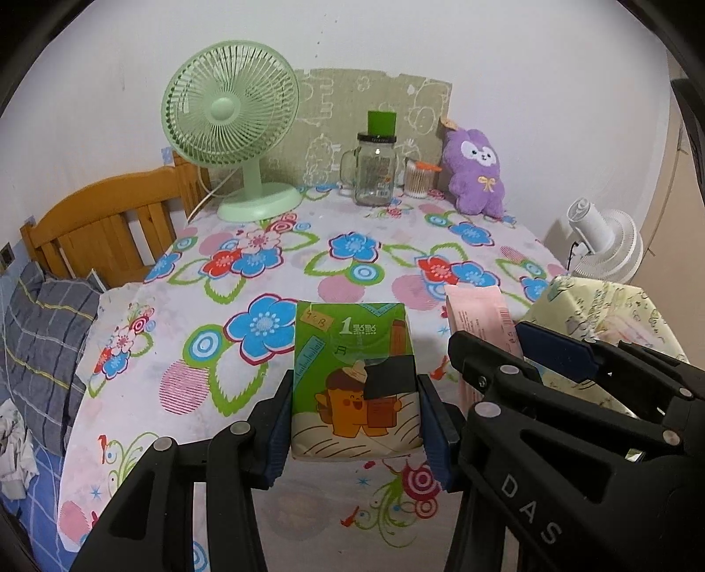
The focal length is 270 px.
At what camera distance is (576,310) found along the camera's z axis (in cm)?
15.3

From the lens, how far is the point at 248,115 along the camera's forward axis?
0.941ft

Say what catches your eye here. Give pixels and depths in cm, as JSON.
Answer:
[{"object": "green tissue pack", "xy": [355, 379], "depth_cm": 10.5}, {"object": "flowered tablecloth", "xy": [265, 247], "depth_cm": 37.6}]

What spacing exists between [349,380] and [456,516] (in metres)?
0.144

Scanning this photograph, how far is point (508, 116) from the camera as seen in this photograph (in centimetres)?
46.8

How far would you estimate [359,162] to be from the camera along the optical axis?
0.441 m

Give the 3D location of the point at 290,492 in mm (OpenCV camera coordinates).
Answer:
(-45, 129, 153)

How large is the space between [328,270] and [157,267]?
27.7 cm

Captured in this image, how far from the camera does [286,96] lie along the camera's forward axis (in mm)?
291

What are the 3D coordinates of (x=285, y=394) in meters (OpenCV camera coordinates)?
(-0.026, 0.033, 0.096)

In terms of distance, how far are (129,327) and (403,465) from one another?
33.4cm

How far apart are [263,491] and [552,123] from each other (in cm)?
92.9

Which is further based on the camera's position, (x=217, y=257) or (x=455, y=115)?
(x=455, y=115)

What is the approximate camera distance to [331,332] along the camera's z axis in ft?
0.378

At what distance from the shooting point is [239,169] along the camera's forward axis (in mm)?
530

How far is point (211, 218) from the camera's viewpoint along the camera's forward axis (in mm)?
455

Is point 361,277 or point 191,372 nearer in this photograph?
point 191,372

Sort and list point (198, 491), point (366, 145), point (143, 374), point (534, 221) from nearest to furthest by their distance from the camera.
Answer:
point (198, 491) < point (143, 374) < point (366, 145) < point (534, 221)
